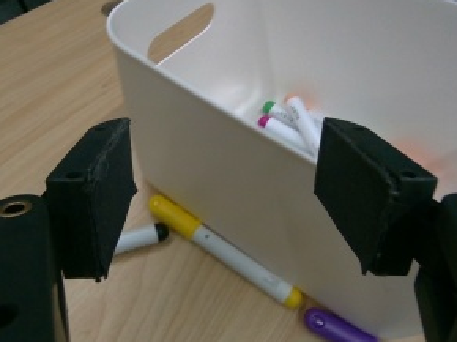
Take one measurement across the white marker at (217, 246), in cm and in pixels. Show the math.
True size ≈ 13.4 cm
Edge pixels: (149, 200), (299, 302)
Size in pixels = sqrt((299 - 149)^2 + (302 - 200)^2) = 181 px
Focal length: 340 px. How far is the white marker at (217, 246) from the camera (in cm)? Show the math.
Depth = focal length * true size / size in pixels = 340 * 13.4 / 181 = 25.2 cm
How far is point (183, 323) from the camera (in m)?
0.236
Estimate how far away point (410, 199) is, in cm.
7.5
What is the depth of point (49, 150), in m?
0.317
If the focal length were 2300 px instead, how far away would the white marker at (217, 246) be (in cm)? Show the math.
Depth = focal length * true size / size in pixels = 2300 * 13.4 / 181 = 170.3 cm
